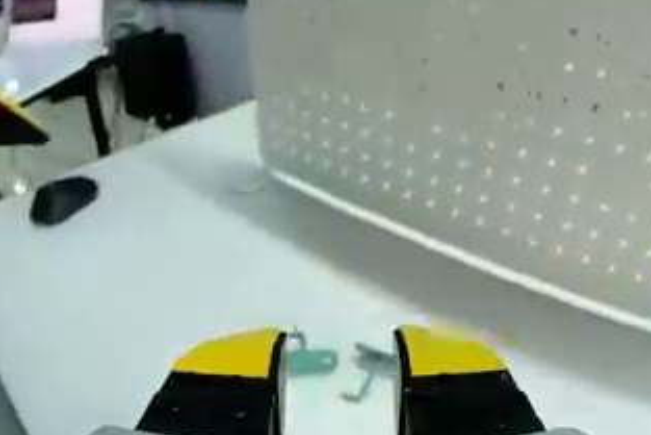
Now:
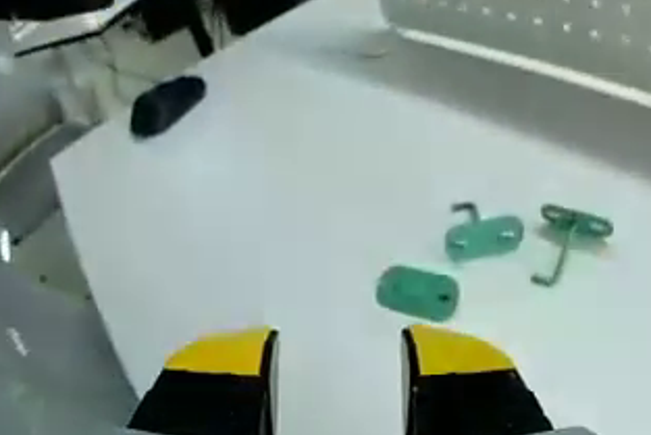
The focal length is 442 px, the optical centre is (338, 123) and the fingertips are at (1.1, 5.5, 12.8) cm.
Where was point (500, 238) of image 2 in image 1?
[320, 363]
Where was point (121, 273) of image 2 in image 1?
[21, 344]
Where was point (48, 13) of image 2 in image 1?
out of view
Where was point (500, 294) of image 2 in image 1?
[316, 405]
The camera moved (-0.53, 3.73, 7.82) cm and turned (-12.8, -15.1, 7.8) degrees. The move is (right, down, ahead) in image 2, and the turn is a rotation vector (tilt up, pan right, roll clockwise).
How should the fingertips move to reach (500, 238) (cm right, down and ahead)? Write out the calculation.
In image 1: (320, 363)
Lens distortion: too large to triangulate
Estimated depth ≈ 22.0 cm
Right of the camera ≈ 8.7 cm
Down from the camera ≈ 6.1 cm
Offset = (right, down, depth) - fingertips = (8.7, 6.1, 22.0) - (1.1, 5.5, 12.8) = (7.6, 0.6, 9.2) cm
Between the fingers? no
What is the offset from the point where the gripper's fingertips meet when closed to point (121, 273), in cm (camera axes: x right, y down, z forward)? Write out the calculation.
In image 1: (21, 344)
Lens distortion: too large to triangulate
Estimated depth ≈ 28.1 cm
Right of the camera ≈ -15.8 cm
Down from the camera ≈ 10.9 cm
Offset = (right, down, depth) - fingertips = (-15.8, 10.9, 28.1) - (1.1, 5.5, 12.8) = (-16.9, 5.4, 15.3) cm
Between the fingers? no
